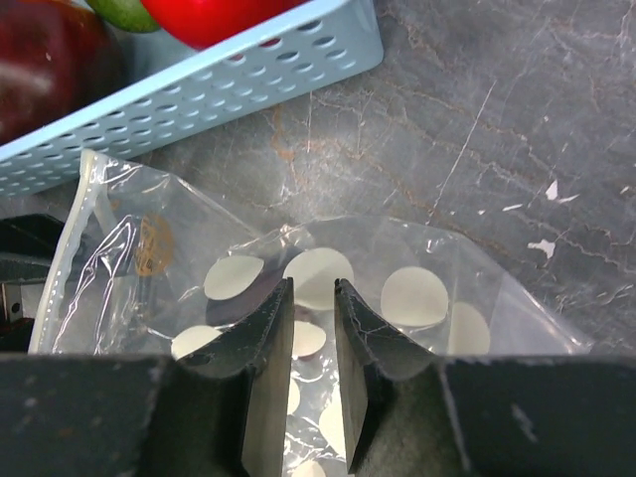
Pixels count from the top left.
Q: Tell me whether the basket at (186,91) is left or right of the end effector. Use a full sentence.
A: Relative to the gripper, the basket at (186,91) is on the left.
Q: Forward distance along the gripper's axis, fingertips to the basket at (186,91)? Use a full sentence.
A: The remaining forward travel before the fingers are even with the basket at (186,91) is 0.061 meters.
